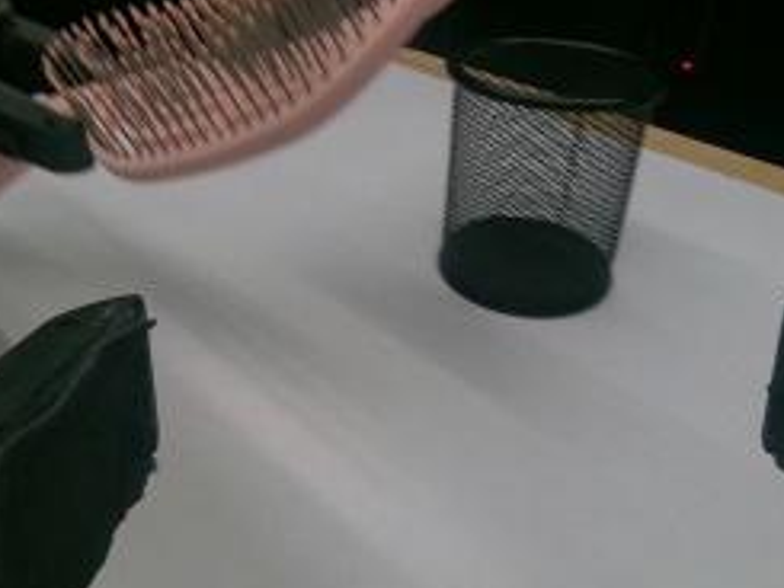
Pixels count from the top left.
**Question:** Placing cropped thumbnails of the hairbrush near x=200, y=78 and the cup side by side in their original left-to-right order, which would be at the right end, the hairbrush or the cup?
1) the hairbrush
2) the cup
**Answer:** 2) the cup

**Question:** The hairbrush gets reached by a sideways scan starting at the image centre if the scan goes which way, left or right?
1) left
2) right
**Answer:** 1) left

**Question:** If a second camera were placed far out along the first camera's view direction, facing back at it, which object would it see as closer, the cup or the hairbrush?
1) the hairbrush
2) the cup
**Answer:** 2) the cup

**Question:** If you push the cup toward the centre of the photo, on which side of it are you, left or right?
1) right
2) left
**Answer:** 1) right

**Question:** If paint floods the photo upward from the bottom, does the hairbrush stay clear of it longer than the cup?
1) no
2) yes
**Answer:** 2) yes

